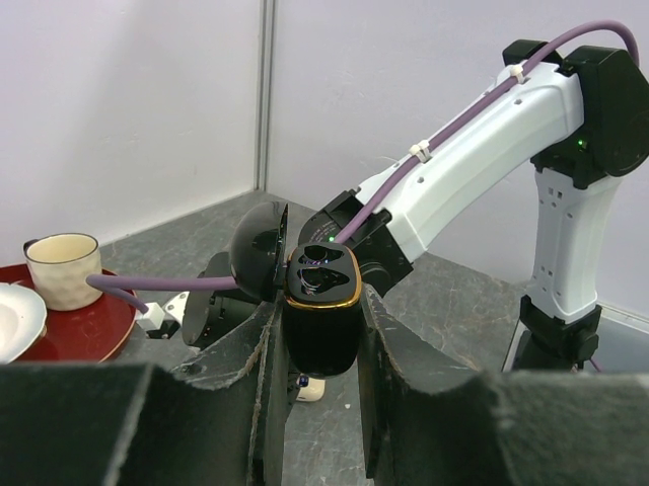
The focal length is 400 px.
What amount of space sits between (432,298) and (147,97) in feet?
2.161

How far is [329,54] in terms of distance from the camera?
88.7 cm

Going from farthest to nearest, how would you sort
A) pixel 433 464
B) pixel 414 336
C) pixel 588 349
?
pixel 588 349 → pixel 414 336 → pixel 433 464

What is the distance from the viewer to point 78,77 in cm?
64.4

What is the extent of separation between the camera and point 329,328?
11.5 centimetres

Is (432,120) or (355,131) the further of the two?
(355,131)

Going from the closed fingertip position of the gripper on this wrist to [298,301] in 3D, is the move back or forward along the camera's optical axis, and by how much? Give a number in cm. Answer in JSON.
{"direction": "back", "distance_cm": 3.6}

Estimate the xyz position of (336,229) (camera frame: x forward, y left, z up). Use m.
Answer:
(0.302, -0.004, 0.012)

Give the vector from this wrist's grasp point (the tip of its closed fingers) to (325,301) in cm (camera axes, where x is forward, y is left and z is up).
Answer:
(-3.6, 0.0, 0.3)

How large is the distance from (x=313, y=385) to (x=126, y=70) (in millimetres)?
634

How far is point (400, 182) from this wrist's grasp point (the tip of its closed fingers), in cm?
17.3

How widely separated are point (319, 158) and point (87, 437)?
989 millimetres

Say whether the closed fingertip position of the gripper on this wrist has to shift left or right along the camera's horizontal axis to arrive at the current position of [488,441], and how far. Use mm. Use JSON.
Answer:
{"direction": "right", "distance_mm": 16}

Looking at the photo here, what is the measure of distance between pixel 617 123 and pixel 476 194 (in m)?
0.122

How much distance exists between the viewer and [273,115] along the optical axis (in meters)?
1.024

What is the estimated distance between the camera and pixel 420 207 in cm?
28.9

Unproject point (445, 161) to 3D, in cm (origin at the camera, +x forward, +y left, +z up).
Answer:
(29.0, -8.5, 6.1)

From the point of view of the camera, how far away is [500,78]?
0.314 metres

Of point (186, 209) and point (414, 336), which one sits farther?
point (186, 209)

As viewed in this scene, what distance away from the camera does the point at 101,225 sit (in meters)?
0.764

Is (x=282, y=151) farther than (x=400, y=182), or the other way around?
(x=282, y=151)

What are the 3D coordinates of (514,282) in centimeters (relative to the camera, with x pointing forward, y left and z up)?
(83.8, -39.1, -8.0)

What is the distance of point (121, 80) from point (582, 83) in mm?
718

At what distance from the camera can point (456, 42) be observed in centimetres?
74.2

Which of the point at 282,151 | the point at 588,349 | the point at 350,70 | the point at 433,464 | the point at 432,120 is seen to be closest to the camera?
the point at 433,464

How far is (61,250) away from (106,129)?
25.6cm

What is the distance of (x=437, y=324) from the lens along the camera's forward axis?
65.8cm
